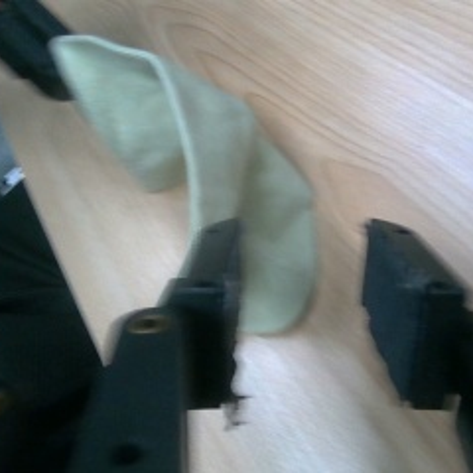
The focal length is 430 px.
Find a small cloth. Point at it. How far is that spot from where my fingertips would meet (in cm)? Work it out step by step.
Where the fingertips would meet: at (295, 261), depth: about 11.2 cm
Small cloth: at (251, 180), depth: about 17.6 cm
Ahead = object depth - fingertip depth = 17.6 - 11.2 = 6.4 cm
Right of the fingertips: about -1.3 cm
Down from the fingertips: about -2.9 cm
Total distance = sqrt(ahead^2 + right^2 + down^2) = sqrt(6.4^2 + (-1.3)^2 + (-2.9)^2) = 7.1 cm
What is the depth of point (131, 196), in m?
0.213
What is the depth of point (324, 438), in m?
0.139
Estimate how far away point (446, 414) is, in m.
0.128
